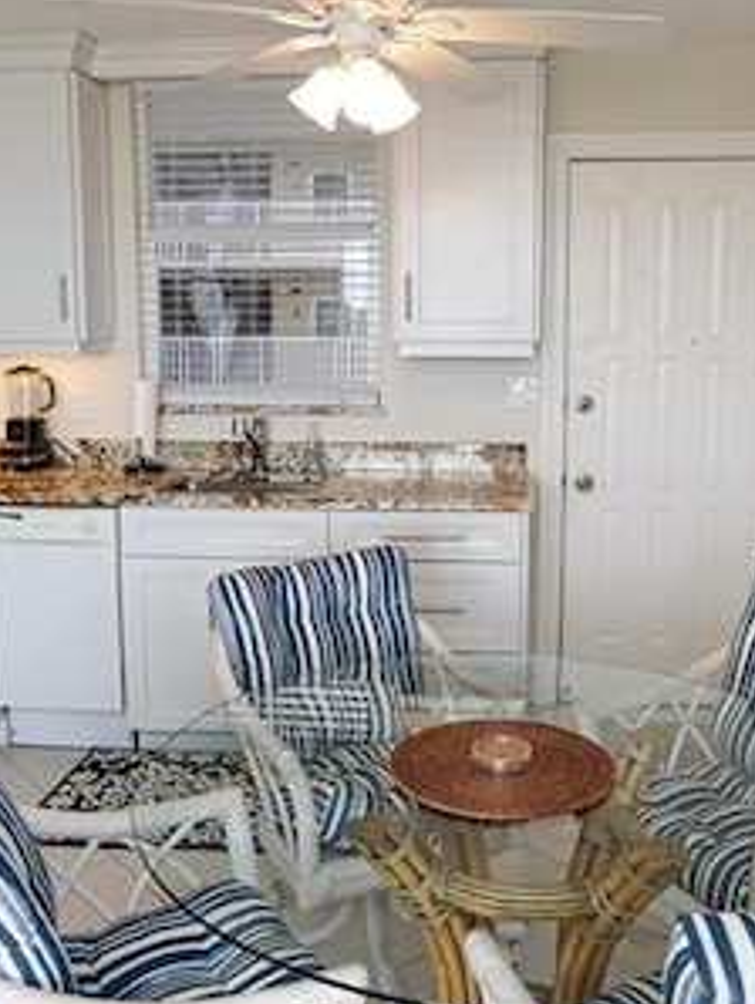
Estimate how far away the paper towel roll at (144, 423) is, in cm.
376.6
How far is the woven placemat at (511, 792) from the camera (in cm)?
176.5
